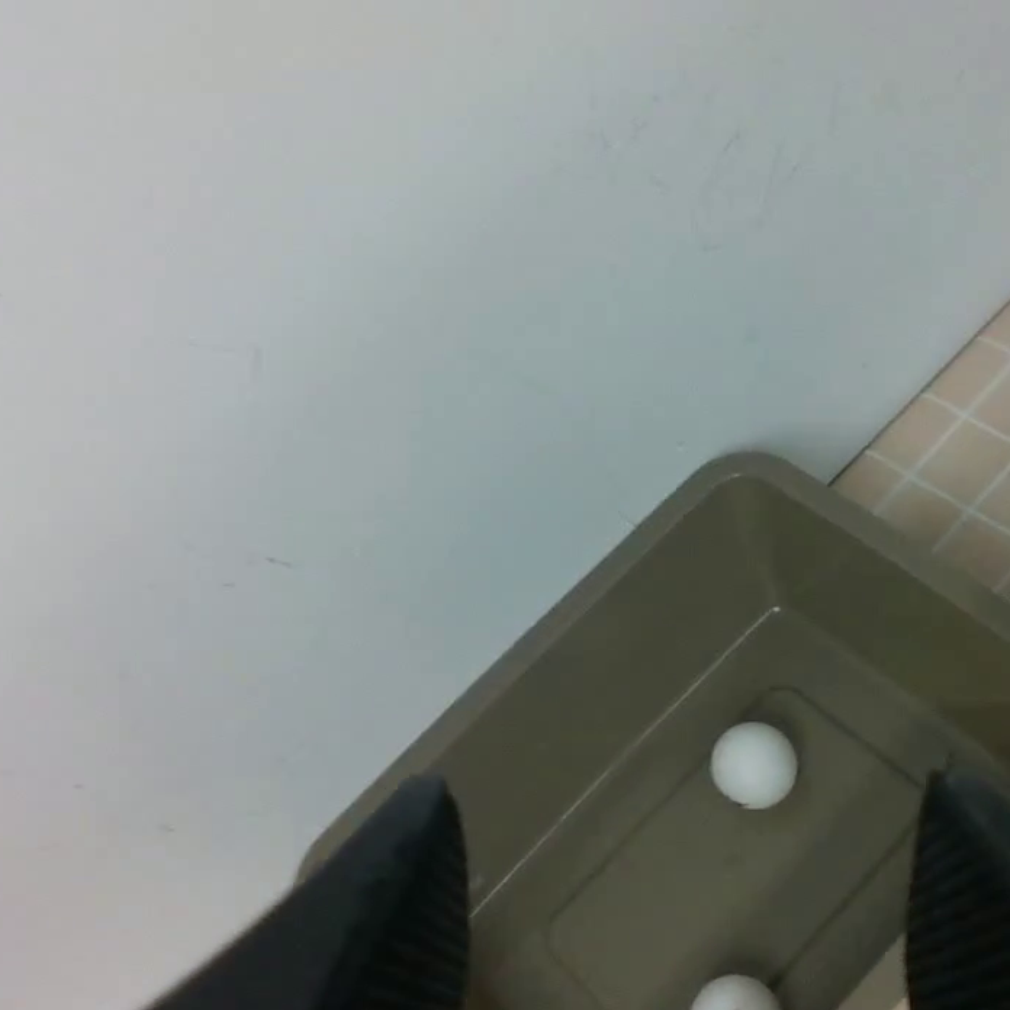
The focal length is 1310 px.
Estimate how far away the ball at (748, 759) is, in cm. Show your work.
Actual size ≈ 3.8 cm
Endpoints: (723, 734), (785, 796)
Apparent size = √((785 − 723)² + (796 − 734)²) = 88 px
Depth = focal length × actual size / apparent size = 1310 × 3.8 / 88 = 56.6 cm
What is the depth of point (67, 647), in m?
0.433
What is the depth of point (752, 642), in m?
0.661
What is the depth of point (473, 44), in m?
0.419
